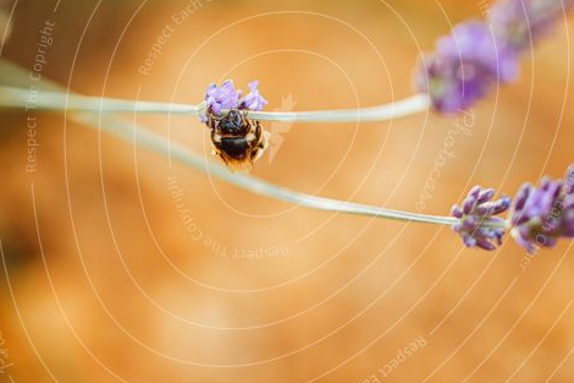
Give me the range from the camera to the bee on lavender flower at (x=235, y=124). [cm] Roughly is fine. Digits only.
24
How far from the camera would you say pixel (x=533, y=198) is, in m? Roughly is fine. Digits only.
0.23
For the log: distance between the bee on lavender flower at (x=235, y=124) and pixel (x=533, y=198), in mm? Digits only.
60
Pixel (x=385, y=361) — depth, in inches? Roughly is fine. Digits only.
14
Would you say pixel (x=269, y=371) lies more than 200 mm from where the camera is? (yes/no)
yes
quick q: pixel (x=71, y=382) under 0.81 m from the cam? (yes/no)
yes
